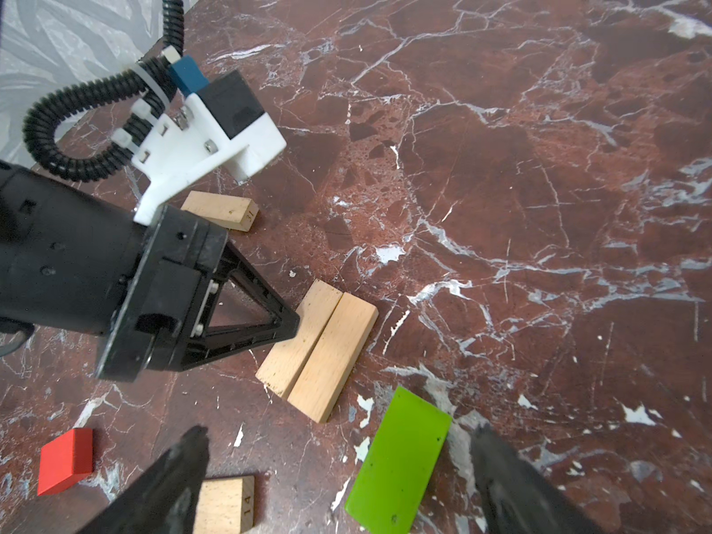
- For this image, determine the depth of the red block at column 67, row 455. I need it in mm. No need to be exact. Use a full sentence.
- The distance between the lens and the red block at column 67, row 455 is 212 mm.
- How far apart sideways are the gripper tips and the red block at column 67, row 455, and in what direction, in mm? No need to be exact. Use a full sentence.
- The left/right gap between the gripper fingers and the red block at column 67, row 455 measures 188 mm to the left.
- Calculate the end-effector-frame translation, excluding approach, that aligns the gripper with the green bar at column 393, row 477. I need it in mm. No need to be exact. Use a full sentence.
- Pointing the fingers straight at the green bar at column 393, row 477 calls for a shift of 29 mm to the right and 61 mm down.
- camera view, up or down, to get the fingers pointed at the red block at column 67, row 455
Use a full sentence.
- To line up on the red block at column 67, row 455, the camera view shows the gripper should go down.
- Robot self-check: advance 10 mm in gripper direction; still short of the green bar at column 393, row 477?
- Yes.
